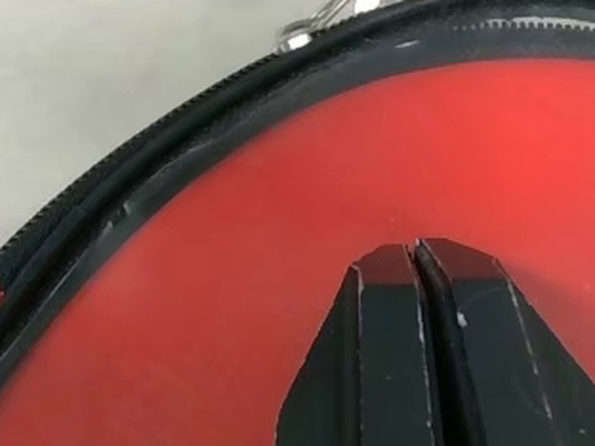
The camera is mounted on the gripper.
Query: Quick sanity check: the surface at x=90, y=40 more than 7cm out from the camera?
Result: yes
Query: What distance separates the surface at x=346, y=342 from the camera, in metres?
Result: 0.077m
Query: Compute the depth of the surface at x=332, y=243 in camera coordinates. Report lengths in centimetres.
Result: 10.9cm
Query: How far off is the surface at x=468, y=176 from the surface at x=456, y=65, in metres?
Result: 0.020m
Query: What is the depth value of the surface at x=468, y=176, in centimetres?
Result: 11.4cm
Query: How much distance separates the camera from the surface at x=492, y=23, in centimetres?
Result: 12.4cm
